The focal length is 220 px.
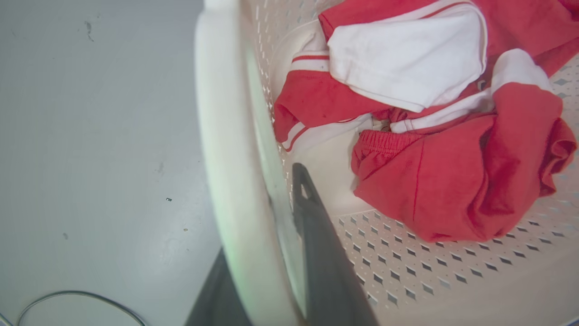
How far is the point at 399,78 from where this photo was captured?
0.567 feet

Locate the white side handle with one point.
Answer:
(222, 136)
